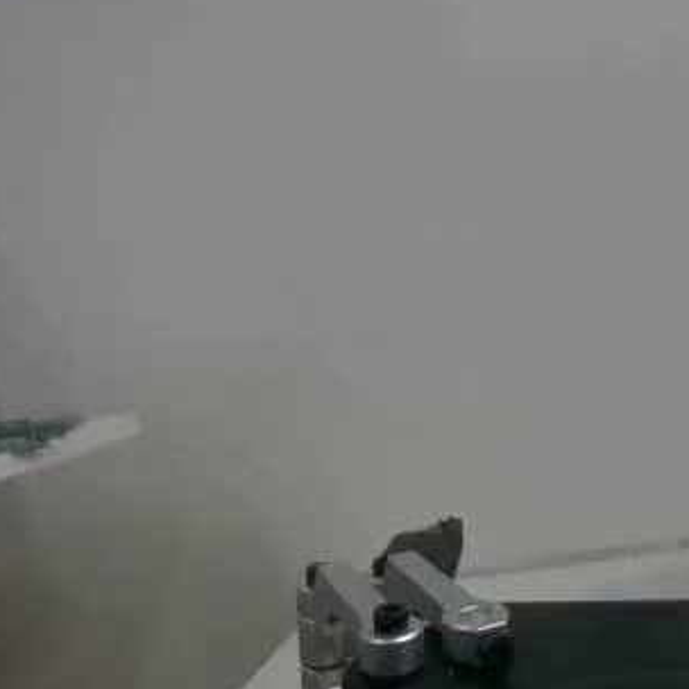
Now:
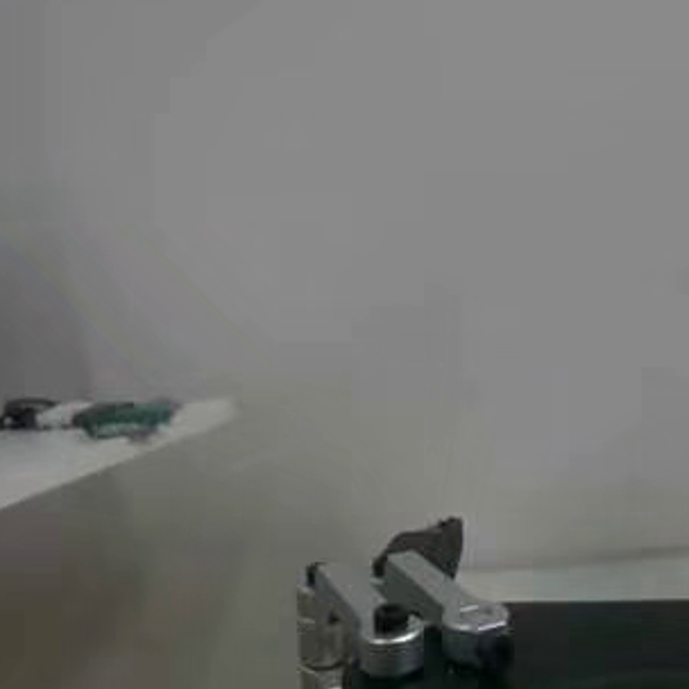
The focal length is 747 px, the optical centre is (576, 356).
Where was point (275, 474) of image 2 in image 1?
[192, 491]
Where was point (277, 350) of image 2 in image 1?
[191, 360]
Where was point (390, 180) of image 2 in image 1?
[304, 180]
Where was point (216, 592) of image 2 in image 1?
[133, 620]
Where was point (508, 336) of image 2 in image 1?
[431, 337]
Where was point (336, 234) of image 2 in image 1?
[249, 238]
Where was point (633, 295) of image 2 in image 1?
[557, 291]
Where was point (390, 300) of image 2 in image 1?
[308, 304]
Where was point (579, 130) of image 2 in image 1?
[495, 125]
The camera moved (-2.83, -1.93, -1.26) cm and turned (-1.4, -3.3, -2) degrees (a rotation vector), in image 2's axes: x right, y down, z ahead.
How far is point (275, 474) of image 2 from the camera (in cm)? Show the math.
Same point in image 1: (192, 491)
Lens distortion: small
With the camera's turn undone = (192, 491) rotated by (1.4, 3.3, 2) degrees = (242, 457)
Shift in x = 242 - 275 = -33 px
Pixels from centre = 242 - 576 = -334 px
Depth = (focal length × move right - pixels from centre × move ahead) / shift = (747 × (-2.83) - (-334) × (-1.26)) / (-33) = (-2114.01 - 420.84) / (-33) = -2534.85 / (-33) = 76.8 cm
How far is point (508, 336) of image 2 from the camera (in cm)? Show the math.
Same point in image 1: (431, 337)
Lens distortion: small
With the camera's turn undone = (431, 337) rotated by (1.4, 3.3, 2) degrees = (476, 315)
Shift in x = 476 - 508 = -32 px
Pixels from centre = 476 - 576 = -100 px
Depth = (focal length × move right - pixels from centre × move ahead) / shift = (747 × (-2.83) - (-100) × (-1.26)) / (-32) = (-2114.01 - 126) / (-32) = -2240.01 / (-32) = 70.0 cm
